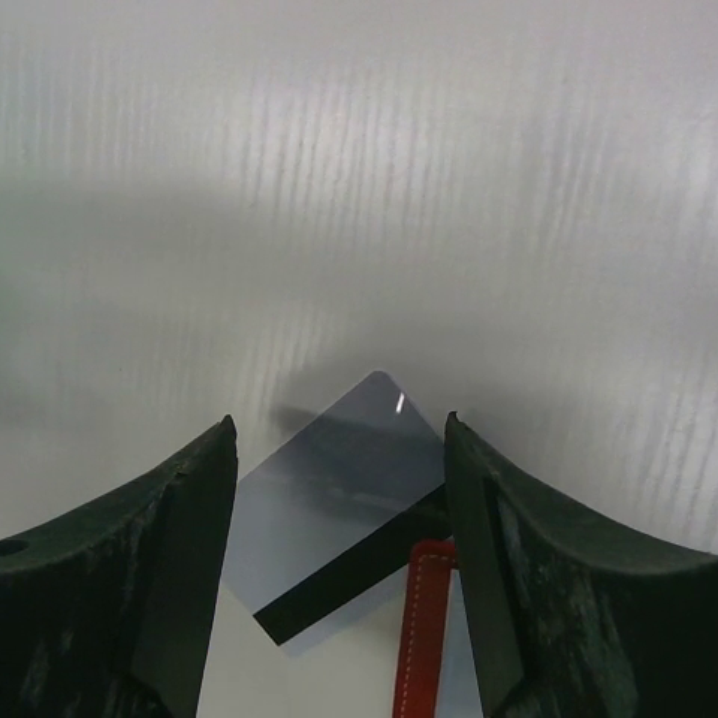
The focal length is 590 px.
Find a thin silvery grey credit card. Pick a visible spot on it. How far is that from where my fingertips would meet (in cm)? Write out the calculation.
Where the fingertips would meet: pixel (339, 440), depth ≈ 14.9 cm
Thin silvery grey credit card: pixel (331, 515), depth ≈ 16.6 cm
Forward = object depth - fingertip depth = 16.6 - 14.9 = 1.7 cm
Right of the fingertips ≈ -0.3 cm
Down from the fingertips ≈ 2.3 cm
Total distance = sqrt(forward^2 + right^2 + down^2) = sqrt(1.7^2 + (-0.3)^2 + 2.3^2) = 2.9 cm
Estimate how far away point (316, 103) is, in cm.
14.3
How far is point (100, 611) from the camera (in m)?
0.072
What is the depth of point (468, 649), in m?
0.155
